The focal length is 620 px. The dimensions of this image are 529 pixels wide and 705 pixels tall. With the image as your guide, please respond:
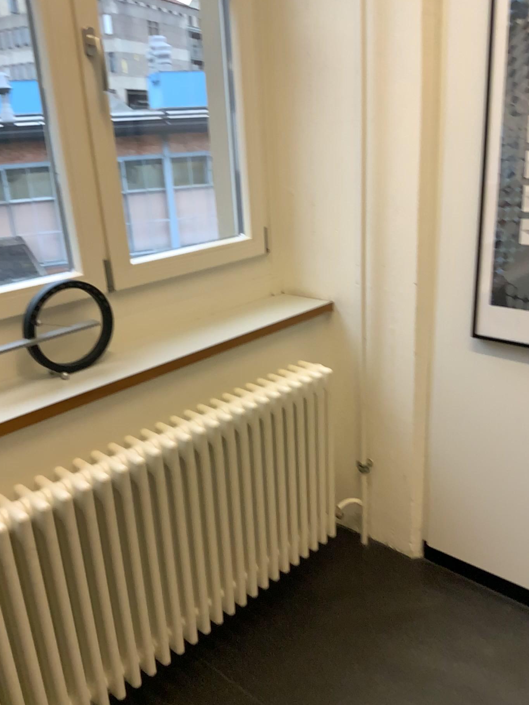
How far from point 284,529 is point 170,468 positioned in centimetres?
56

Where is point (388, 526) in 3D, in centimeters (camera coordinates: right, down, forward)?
(43, 61, 217)

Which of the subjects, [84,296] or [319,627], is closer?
[84,296]

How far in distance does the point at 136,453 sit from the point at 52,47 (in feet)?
3.20

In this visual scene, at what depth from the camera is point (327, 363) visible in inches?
81.7

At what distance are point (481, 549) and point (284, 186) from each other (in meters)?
1.31

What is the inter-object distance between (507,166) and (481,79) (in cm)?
22

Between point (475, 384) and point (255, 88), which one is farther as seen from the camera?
point (255, 88)

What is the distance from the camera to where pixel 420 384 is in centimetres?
192

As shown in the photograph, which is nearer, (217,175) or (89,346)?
(89,346)

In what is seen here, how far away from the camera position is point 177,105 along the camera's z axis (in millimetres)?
2238

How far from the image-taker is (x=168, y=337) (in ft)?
5.98

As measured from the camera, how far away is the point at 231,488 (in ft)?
5.58

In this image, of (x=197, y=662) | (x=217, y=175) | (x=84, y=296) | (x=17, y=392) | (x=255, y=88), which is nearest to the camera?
(x=17, y=392)

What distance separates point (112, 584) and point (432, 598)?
1034mm

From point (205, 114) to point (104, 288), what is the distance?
80 centimetres

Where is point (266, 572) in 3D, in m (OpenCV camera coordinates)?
(0.01, 0.68, 1.94)

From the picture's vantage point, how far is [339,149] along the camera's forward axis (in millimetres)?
1834

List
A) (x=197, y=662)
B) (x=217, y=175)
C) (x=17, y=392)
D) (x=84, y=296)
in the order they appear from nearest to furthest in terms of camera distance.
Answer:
(x=17, y=392)
(x=84, y=296)
(x=197, y=662)
(x=217, y=175)

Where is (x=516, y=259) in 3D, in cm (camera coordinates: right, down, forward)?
(64, -24, 156)

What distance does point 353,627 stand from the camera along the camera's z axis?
6.08 ft

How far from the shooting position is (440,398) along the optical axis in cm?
189

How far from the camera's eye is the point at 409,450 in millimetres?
2023
